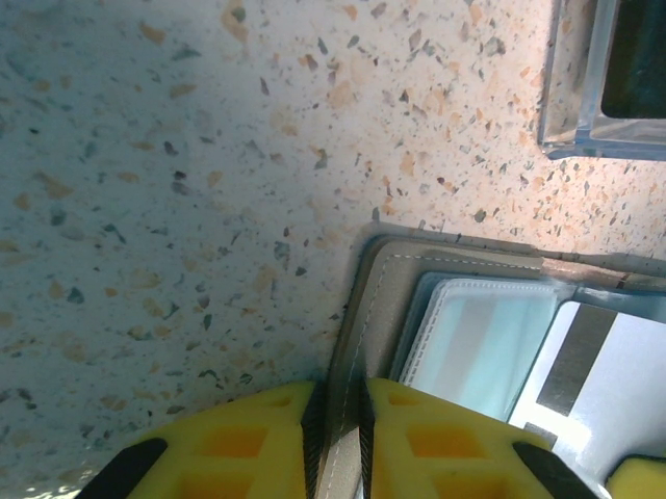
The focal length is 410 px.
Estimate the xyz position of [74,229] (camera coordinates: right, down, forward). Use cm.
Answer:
(-3.7, -0.3, 5.7)

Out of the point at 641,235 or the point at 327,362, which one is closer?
the point at 327,362

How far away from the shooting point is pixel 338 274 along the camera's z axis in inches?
3.25

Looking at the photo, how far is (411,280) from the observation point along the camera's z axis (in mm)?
87

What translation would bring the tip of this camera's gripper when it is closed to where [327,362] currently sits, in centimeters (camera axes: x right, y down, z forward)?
(-0.3, -0.9, -0.4)

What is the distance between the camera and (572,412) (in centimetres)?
12.3

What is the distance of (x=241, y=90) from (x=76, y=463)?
2.70 inches

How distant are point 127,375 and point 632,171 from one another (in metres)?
0.147

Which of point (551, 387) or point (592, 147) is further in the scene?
point (551, 387)

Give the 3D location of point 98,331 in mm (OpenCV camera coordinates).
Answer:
(-37, 13, 63)

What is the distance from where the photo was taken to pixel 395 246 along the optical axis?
8.3 centimetres

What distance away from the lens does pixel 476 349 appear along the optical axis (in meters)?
0.101

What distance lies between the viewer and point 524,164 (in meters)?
0.099

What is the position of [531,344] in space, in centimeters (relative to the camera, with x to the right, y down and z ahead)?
(5.6, 2.7, 11.4)

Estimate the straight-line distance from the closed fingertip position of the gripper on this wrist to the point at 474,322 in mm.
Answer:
37

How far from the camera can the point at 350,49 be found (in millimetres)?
68

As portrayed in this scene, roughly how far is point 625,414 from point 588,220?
0.062 meters

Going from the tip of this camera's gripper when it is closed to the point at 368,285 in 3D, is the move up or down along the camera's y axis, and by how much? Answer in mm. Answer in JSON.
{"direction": "up", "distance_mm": 27}

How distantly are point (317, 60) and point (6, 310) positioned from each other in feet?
0.194

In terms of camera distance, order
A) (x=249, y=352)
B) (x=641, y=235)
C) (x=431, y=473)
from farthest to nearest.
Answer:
(x=641, y=235) → (x=249, y=352) → (x=431, y=473)

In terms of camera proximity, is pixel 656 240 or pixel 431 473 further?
pixel 656 240

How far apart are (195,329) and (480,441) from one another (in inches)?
1.99

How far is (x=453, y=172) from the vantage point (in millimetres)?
88

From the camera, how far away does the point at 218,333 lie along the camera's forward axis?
74 millimetres

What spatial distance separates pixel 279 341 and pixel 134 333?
2.7 centimetres

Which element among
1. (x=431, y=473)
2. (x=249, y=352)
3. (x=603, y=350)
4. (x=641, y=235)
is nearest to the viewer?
(x=431, y=473)

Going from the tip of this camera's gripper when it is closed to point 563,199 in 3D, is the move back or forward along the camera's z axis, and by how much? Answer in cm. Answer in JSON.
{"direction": "forward", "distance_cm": 1.9}
